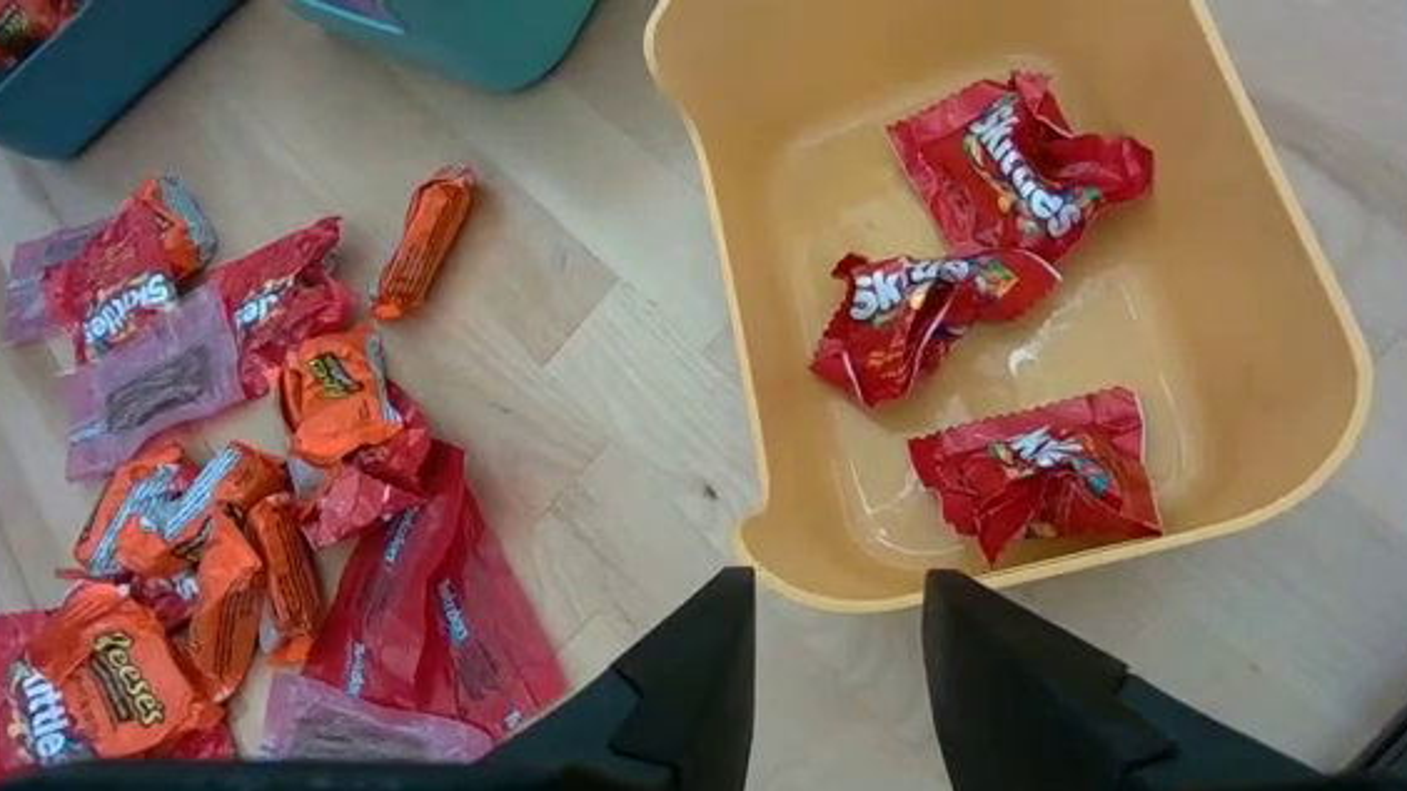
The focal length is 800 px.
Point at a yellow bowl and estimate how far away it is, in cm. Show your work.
Position in the image: (1263, 325)
Edge pixels: (732, 314), (1299, 209)
Size in pixels = sqrt((1299 - 732)**2 + (314 - 209)**2) = 577 px
Real size ~ 14.6 cm
Depth = focal length * real size / size in pixels = 800 * 14.6 / 577 = 20.2 cm
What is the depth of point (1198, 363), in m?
0.237
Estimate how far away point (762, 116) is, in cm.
28.8
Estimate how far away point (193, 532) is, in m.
0.325
